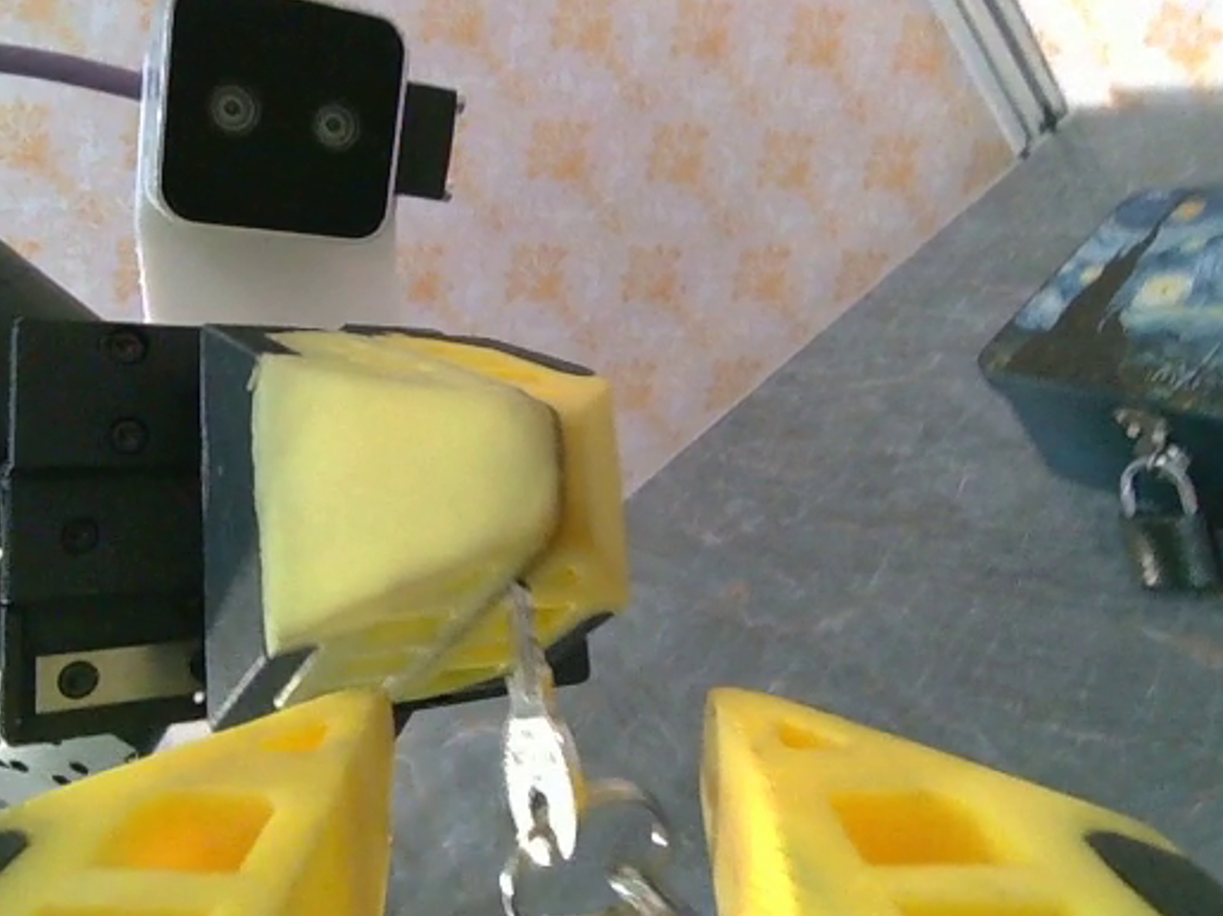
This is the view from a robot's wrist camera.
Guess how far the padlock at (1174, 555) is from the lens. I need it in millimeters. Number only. 360
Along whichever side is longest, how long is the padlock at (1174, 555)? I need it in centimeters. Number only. 5.3
